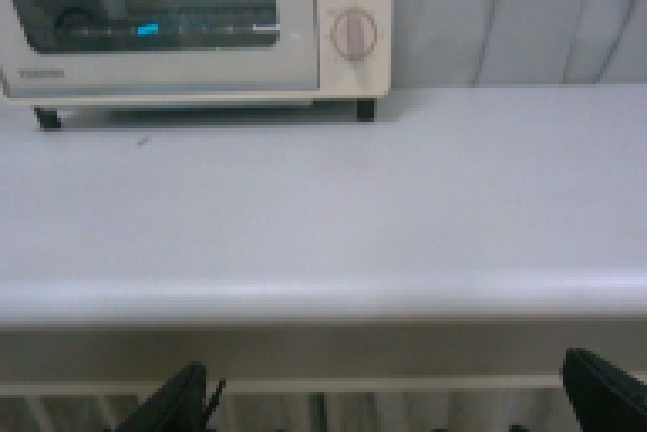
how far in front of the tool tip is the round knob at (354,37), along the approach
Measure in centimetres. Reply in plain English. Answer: In the pointing direction, the distance still to close between the jaws and the round knob at (354,37) is 40.4 cm.
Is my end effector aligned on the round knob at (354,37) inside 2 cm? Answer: nope
